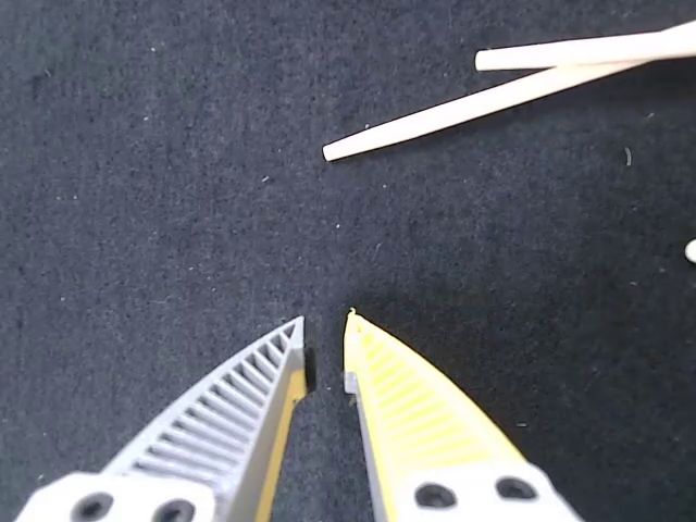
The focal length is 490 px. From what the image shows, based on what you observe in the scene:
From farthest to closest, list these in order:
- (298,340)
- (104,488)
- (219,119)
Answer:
(219,119)
(298,340)
(104,488)

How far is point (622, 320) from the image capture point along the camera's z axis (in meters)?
0.12

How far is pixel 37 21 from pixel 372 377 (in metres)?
0.15

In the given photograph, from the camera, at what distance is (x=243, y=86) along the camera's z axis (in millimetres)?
142

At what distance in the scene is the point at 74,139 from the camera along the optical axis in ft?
0.50

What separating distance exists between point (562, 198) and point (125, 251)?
12.2cm

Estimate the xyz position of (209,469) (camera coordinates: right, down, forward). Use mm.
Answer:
(-20, 34, 79)

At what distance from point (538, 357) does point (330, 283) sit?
5.6 cm

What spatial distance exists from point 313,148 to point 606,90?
75 millimetres

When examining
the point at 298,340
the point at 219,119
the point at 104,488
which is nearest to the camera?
the point at 104,488

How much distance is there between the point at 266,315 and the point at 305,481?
0.05 meters

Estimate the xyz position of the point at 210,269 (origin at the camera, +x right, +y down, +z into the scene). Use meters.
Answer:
(-0.036, 0.004, 0.142)

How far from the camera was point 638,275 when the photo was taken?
0.392 ft

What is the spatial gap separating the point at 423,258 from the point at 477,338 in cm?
2.5

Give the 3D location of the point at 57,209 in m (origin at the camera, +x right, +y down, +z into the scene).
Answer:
(-0.086, -0.014, 0.153)

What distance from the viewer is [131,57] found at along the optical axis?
14.9cm

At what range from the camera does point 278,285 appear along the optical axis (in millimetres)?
137

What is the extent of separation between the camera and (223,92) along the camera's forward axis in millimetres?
143

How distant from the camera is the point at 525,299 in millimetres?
125

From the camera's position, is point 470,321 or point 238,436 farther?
point 470,321

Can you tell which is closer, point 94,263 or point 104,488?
point 104,488

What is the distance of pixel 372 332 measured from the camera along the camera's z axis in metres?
0.12

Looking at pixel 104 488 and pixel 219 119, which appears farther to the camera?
pixel 219 119
